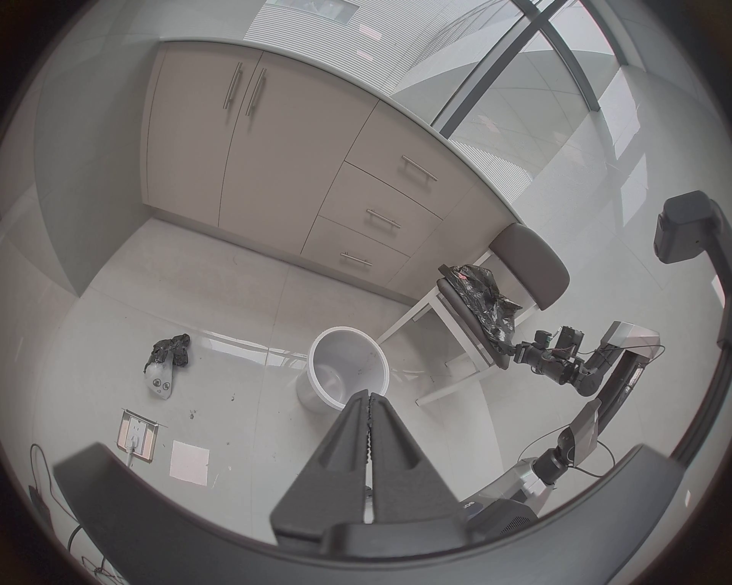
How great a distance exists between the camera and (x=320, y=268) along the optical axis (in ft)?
3.12

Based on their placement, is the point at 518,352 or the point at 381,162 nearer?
the point at 518,352

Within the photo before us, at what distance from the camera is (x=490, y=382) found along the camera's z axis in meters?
1.08

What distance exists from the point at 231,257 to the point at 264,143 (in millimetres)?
506

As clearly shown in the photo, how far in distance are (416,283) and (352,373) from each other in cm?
59.0

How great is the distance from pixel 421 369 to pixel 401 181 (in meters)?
0.87

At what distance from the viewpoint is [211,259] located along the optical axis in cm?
69.9

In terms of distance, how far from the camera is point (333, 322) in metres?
0.85

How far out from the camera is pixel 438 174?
60.1 cm

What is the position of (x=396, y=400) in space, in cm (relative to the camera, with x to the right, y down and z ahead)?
(12.7, 46.2, 77.2)

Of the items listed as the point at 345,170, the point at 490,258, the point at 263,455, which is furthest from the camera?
the point at 490,258

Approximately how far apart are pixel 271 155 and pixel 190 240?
1.830 ft

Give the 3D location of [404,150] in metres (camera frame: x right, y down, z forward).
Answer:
(0.122, -0.457, 0.540)

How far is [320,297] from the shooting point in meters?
0.90

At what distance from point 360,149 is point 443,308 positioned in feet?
1.94

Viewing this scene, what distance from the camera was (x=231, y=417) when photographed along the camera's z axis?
0.44 meters

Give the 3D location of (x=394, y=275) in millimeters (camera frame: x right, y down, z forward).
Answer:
(138, -89, 972)

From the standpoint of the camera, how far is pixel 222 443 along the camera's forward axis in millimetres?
380

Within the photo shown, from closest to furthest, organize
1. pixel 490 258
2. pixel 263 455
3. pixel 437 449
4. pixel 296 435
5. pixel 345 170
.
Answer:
1. pixel 263 455
2. pixel 296 435
3. pixel 345 170
4. pixel 437 449
5. pixel 490 258

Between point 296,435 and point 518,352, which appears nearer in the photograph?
point 518,352

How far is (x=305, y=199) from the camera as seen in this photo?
0.65 meters

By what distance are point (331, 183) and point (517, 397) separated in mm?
1437
